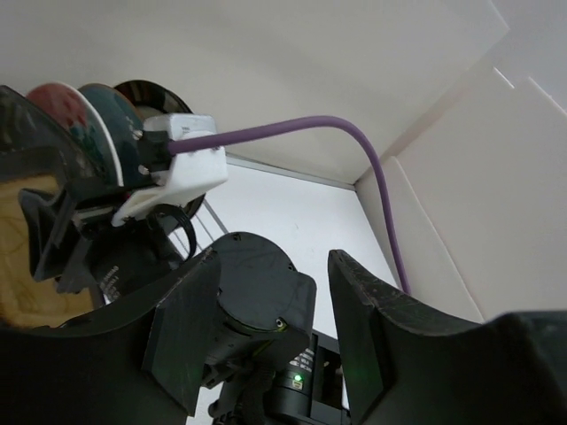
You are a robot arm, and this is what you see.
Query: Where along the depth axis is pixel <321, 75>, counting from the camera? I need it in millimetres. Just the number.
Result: 721
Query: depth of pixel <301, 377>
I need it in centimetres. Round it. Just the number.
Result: 23
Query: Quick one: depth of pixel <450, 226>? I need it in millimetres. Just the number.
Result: 885
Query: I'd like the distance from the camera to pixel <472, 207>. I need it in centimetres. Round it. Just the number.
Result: 84
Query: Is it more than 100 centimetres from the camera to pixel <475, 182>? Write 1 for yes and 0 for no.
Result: 0
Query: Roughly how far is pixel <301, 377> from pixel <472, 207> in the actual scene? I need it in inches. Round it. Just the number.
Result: 30
